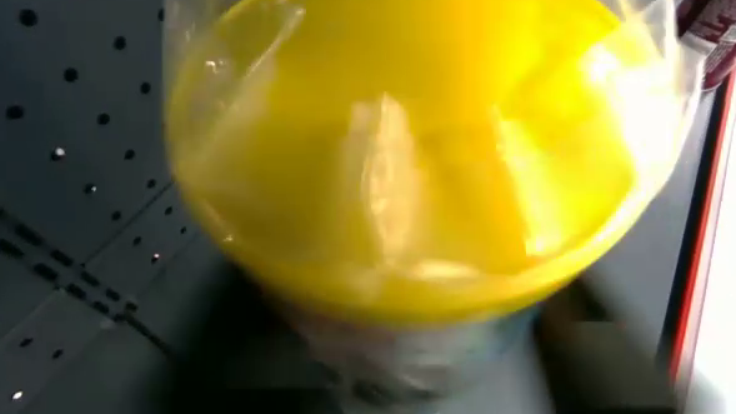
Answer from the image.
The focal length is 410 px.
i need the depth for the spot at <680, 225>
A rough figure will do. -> 29 centimeters
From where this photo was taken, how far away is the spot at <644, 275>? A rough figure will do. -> 27 centimeters
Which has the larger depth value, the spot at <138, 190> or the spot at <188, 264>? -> the spot at <188, 264>
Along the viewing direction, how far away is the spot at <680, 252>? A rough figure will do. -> 28 centimeters
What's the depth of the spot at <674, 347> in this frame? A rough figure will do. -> 24 centimeters
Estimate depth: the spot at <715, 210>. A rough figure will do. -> 30 centimeters
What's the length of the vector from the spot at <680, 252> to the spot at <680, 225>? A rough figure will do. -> 2 centimeters
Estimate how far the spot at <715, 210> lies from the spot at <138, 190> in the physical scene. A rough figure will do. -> 39 centimeters
